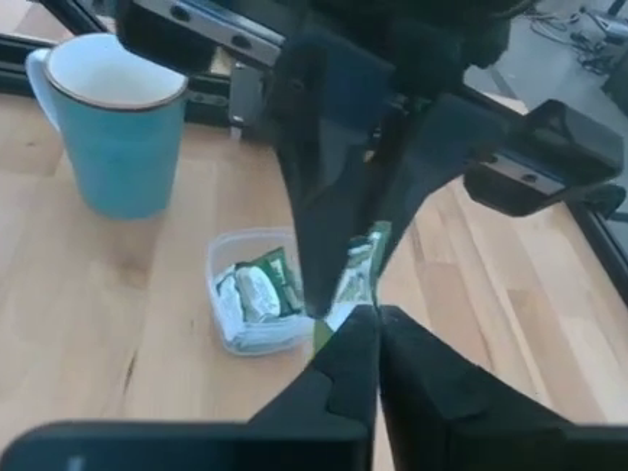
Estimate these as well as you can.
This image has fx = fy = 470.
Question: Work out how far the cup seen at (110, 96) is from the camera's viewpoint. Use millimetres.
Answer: 318 millimetres.

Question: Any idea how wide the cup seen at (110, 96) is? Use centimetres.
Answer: I'd put it at 10.1 centimetres.

